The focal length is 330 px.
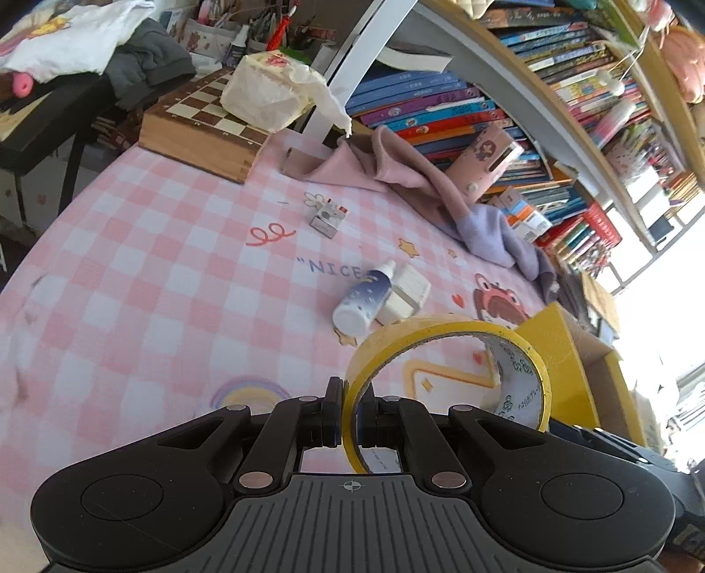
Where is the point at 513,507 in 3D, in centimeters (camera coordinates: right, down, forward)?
(3.0, 3.8, 4.8)

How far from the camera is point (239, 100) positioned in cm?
30.5

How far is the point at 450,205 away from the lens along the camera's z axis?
0.50 metres

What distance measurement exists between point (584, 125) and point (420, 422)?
2.501ft

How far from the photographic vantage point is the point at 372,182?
475 mm

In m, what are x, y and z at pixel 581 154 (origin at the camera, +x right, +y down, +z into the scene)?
(0.535, -0.354, 0.580)

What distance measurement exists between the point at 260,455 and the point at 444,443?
44 millimetres

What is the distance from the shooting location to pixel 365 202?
46.0 cm

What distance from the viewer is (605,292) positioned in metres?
0.67

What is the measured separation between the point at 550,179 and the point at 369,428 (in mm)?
739

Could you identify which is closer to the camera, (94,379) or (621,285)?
(94,379)

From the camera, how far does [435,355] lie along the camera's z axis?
13.69 inches

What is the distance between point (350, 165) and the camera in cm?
43.5

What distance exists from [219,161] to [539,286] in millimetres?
704

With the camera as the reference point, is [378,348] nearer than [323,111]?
Yes

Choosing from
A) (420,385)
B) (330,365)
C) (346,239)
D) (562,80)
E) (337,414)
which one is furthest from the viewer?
(562,80)

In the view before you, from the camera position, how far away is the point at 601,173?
56.3 centimetres

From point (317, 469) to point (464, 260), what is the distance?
42.5cm

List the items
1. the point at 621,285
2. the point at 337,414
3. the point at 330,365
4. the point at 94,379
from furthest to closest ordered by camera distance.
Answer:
the point at 621,285, the point at 330,365, the point at 94,379, the point at 337,414

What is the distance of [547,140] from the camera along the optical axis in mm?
653

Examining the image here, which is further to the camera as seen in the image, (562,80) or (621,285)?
(621,285)

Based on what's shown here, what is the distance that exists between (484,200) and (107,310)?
0.70m

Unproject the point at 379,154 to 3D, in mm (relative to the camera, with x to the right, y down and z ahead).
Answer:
(36, -213, 432)
